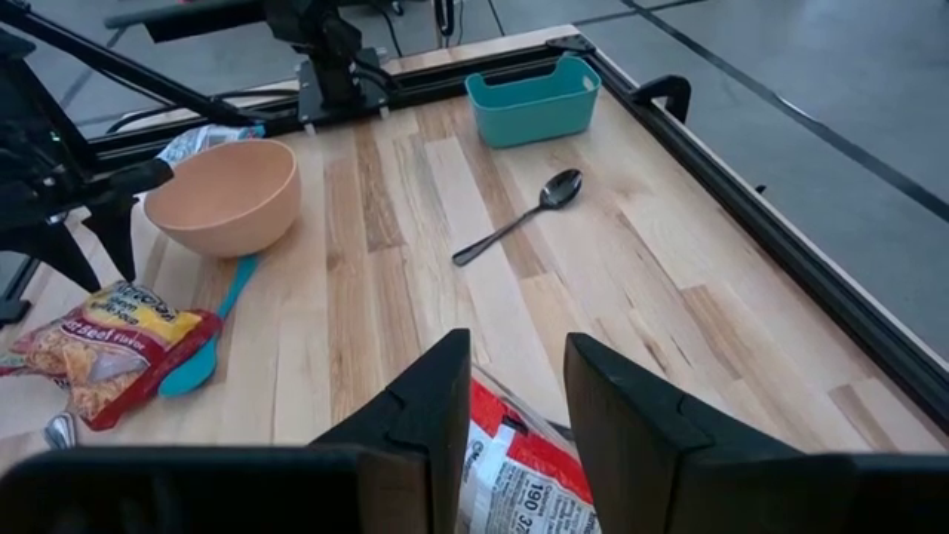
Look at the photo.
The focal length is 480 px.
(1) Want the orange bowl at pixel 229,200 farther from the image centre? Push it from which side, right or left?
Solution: Right.
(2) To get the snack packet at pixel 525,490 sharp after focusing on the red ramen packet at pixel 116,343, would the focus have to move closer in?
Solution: Yes.
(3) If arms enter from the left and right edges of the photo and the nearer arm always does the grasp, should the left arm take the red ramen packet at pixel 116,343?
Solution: Yes.
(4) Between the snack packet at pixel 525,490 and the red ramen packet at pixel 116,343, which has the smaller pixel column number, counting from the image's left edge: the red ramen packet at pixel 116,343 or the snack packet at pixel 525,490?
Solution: The red ramen packet.
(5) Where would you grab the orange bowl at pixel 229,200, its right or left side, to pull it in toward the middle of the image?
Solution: Right.
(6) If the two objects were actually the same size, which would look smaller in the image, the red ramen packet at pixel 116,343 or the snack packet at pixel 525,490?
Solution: The red ramen packet.
